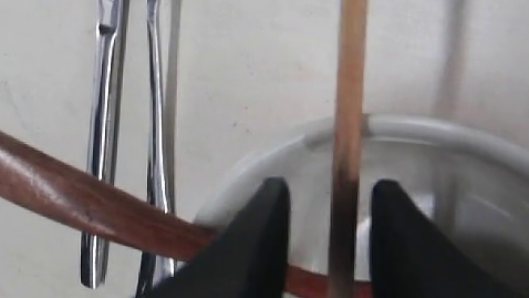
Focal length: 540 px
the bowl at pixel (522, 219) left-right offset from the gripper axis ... Right 0.058 m
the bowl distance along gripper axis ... 0.032 m
